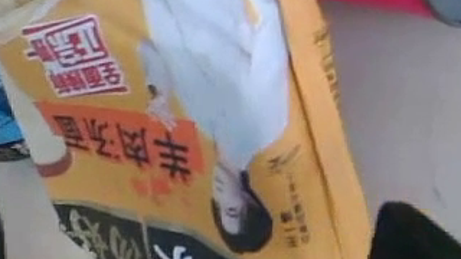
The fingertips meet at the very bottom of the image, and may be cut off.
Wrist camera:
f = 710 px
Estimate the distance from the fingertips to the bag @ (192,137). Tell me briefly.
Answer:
About 7.6 centimeters from the bag @ (192,137).
